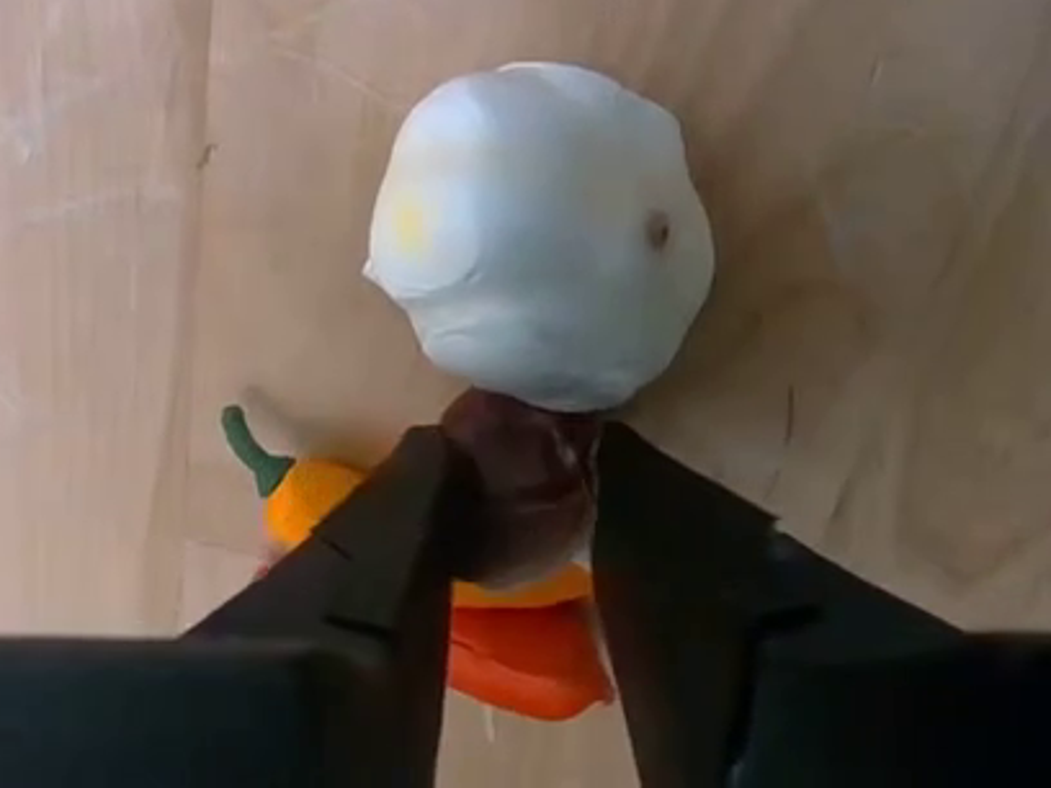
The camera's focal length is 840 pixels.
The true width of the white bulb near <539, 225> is 35 millimetres.
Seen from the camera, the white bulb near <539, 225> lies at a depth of 74 millimetres.
